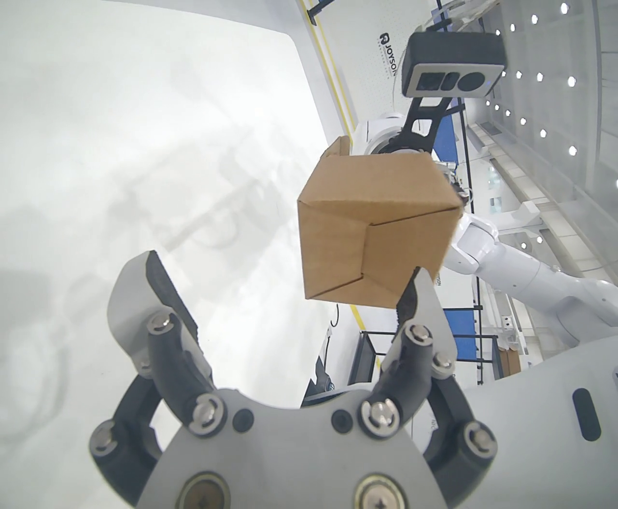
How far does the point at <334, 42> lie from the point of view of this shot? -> 2.31m.
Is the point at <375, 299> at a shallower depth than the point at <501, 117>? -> Yes.
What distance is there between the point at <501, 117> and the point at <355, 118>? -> 5.02m.
